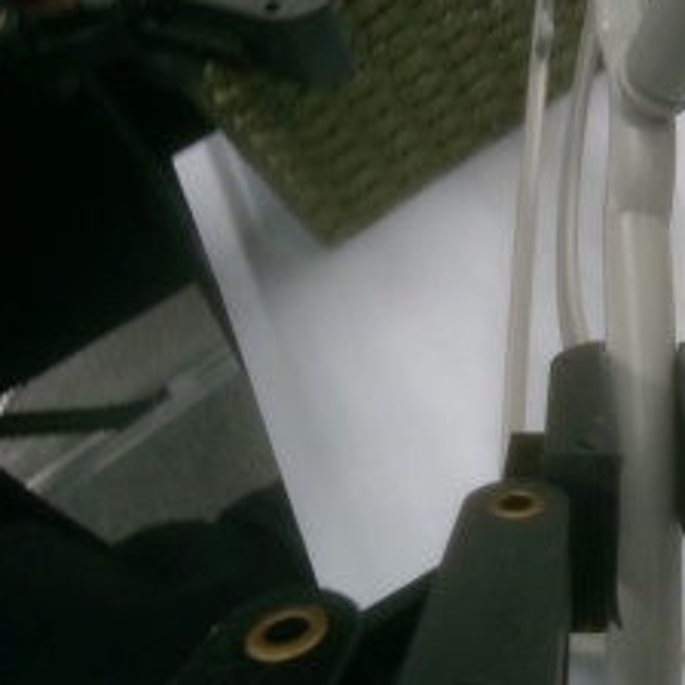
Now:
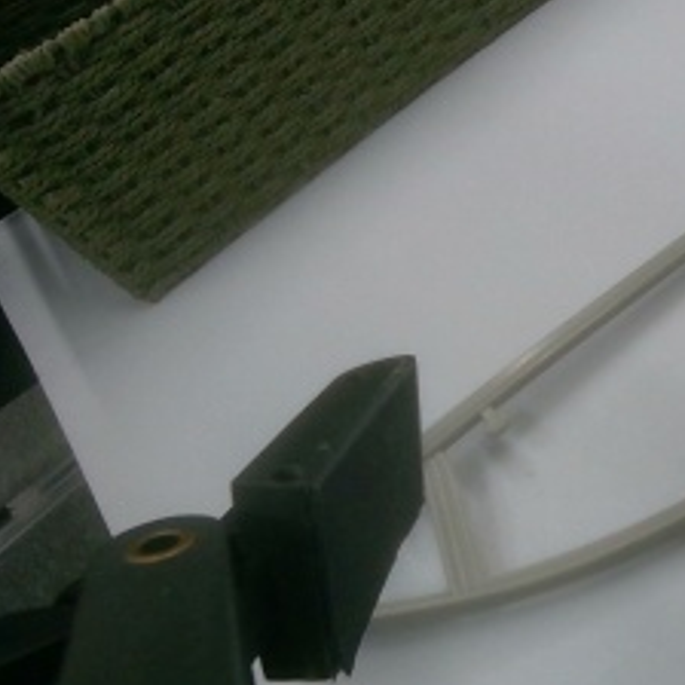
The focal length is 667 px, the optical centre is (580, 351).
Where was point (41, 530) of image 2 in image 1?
[191, 414]
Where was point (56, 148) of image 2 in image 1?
[271, 88]
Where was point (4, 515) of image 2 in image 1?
[164, 394]
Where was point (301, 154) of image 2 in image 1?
[493, 112]
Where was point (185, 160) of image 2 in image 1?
[383, 109]
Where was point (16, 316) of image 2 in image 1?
[209, 240]
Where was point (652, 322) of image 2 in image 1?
out of view
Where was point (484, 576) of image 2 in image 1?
hidden
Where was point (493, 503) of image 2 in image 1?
hidden
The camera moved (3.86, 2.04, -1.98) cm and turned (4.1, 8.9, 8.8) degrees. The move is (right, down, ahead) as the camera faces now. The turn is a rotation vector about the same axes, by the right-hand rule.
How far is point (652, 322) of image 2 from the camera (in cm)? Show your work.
Same point in image 1: out of view, so can't triangulate
Estimated depth: about 25.7 cm
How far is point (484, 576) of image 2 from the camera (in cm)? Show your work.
Same point in image 1: hidden, so can't triangulate
Estimated depth: about 21.6 cm
